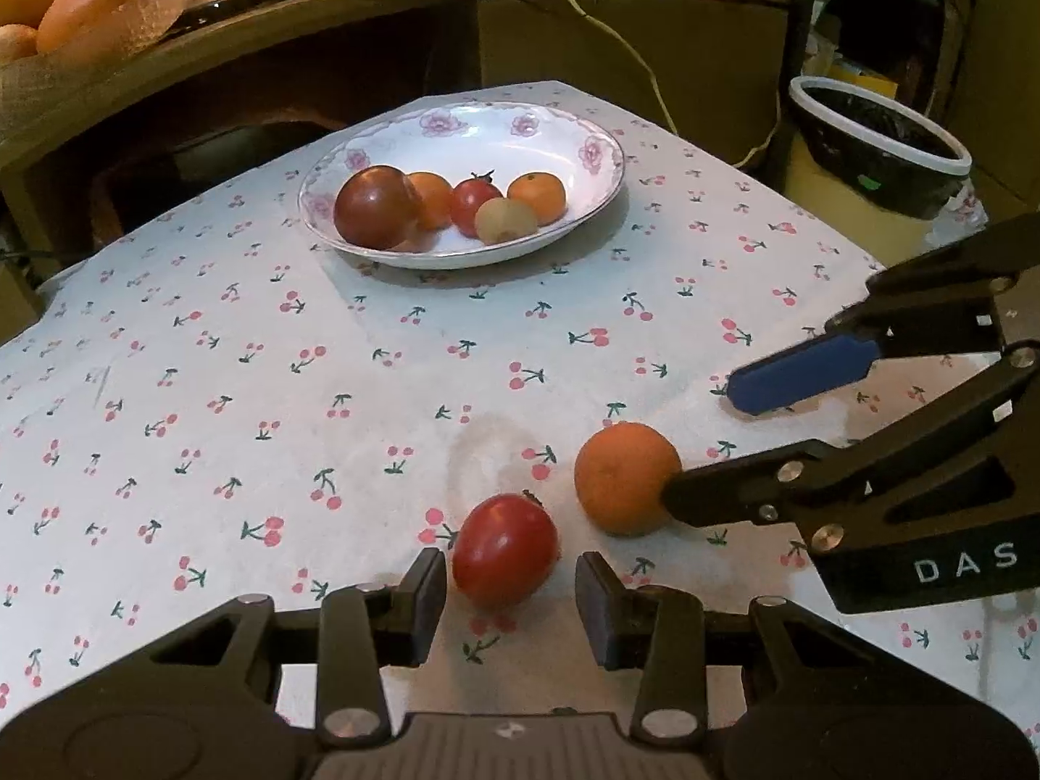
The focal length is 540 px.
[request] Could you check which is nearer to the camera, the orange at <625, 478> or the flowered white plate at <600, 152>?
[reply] The orange
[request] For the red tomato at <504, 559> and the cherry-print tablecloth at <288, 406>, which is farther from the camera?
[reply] The cherry-print tablecloth
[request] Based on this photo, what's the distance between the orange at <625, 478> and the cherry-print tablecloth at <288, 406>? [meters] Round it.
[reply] 0.14 meters
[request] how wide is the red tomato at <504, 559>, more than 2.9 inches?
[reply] No
